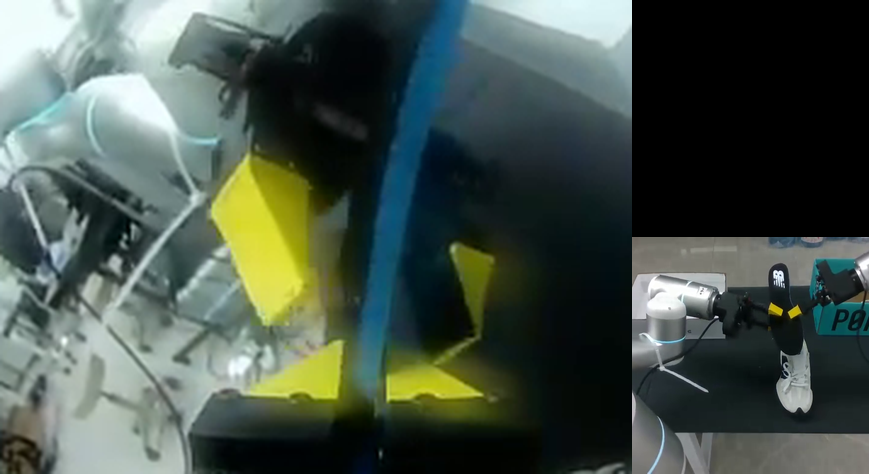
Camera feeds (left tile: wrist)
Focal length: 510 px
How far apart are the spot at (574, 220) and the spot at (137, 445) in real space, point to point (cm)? 264.6 cm
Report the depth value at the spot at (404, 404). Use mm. Roughly 90 mm from the viewpoint.
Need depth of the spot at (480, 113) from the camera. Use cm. Close to 56.1 cm.
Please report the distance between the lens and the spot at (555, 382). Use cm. Roughly 35.3 cm from the viewpoint.
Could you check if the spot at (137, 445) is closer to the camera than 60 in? No.
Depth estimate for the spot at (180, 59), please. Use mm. Estimated at 172 mm.
